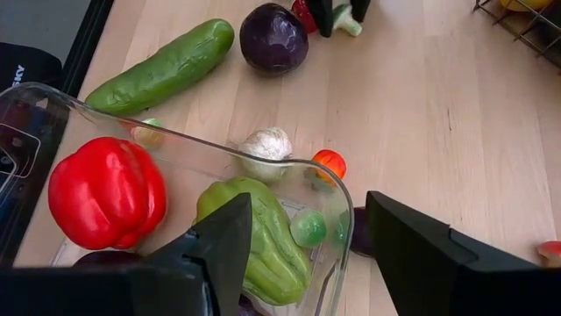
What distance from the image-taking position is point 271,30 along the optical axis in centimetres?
25.8

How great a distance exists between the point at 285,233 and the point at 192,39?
0.206 m

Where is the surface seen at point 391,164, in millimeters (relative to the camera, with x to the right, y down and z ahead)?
(102, 6, 259)

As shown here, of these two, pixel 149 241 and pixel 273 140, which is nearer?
pixel 273 140

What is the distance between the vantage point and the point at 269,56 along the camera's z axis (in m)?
0.263

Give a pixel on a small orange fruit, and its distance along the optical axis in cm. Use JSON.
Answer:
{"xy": [330, 162], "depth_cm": 23.6}

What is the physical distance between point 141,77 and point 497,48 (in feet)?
1.152

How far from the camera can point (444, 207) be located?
24.2 cm

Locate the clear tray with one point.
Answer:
[175, 132]

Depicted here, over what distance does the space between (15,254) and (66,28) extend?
0.269 metres

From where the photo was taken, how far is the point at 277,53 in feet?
0.859

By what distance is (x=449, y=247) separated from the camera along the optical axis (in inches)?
2.54

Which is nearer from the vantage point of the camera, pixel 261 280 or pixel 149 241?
pixel 261 280

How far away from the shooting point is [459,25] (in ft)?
0.971

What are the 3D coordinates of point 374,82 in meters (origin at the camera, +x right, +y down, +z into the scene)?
(0.096, -0.075, 0.286)

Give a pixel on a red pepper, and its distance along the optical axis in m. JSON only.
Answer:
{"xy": [107, 190], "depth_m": 0.208}

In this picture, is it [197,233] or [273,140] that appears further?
[273,140]

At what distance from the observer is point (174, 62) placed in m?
0.274

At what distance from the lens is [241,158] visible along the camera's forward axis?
0.213 m

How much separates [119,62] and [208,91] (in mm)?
122

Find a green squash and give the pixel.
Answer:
(254, 237)
